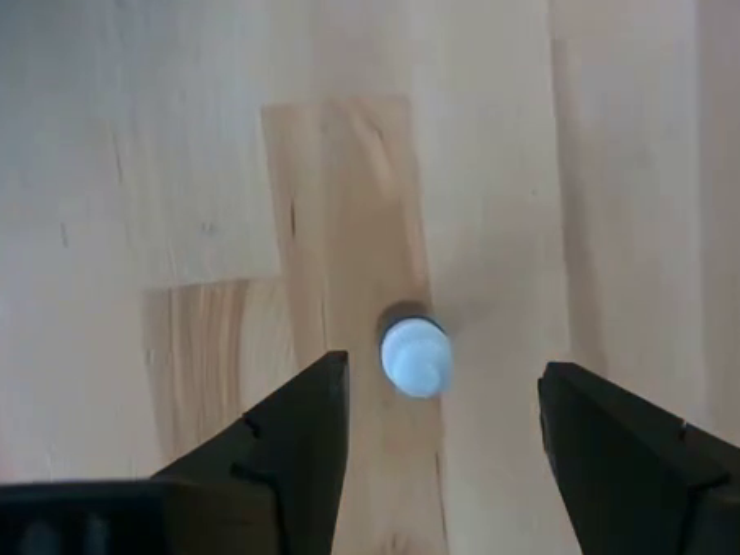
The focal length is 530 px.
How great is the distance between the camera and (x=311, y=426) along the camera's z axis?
73 mm

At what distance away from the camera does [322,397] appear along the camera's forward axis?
8.2 centimetres

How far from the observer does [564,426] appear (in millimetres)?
89

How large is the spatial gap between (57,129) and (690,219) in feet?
0.627

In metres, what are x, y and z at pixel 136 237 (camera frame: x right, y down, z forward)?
(-0.067, -0.011, 0.156)

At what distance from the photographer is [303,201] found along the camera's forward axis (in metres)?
0.157

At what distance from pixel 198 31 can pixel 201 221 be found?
0.052 metres

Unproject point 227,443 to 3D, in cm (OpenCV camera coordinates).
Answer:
(-1.8, 2.1, 6.7)

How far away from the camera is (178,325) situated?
15.9 cm

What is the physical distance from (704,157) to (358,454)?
14.5cm

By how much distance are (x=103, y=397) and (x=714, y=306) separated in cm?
19.5

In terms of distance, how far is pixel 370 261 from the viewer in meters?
0.160

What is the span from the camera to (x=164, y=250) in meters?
0.156

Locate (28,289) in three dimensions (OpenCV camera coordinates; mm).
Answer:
(-97, 4, 155)

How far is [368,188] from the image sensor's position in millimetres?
158

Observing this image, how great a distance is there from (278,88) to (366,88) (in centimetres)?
2.5

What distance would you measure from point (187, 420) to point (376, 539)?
72 millimetres

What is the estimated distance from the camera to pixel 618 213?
16.3cm
